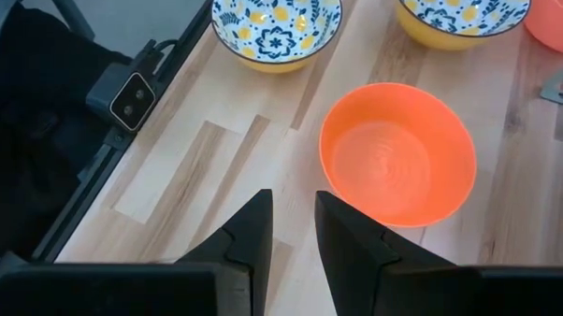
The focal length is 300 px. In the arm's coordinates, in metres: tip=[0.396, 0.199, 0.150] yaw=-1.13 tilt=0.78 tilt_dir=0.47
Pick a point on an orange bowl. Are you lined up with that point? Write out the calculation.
Orange bowl: pixel (397, 157)
Spot straight below the gripper: (282, 247)
Offset right in the picture ≈ 0.105 m
Offset up in the picture ≈ 0.078 m
Picture right, in the arm's axes = (cos(yaw), sin(yaw)) = (cos(-1.13), sin(-1.13)) = (0.427, -0.904)
Picture up, in the arm's axes = (-sin(yaw), cos(yaw)) = (0.904, 0.427)
Move = offset right × picture right + offset up × picture up = 0.105 × (0.427, -0.904) + 0.078 × (0.904, 0.427) = (0.115, -0.062) m
Target = tip + move = (0.396, 0.199) + (0.115, -0.062) = (0.511, 0.137) m
Length of the move = √(0.115² + (-0.062)²) = 0.131 m
Lined up (within 0.02 m)? 0.131 ≥ 0.02, so no
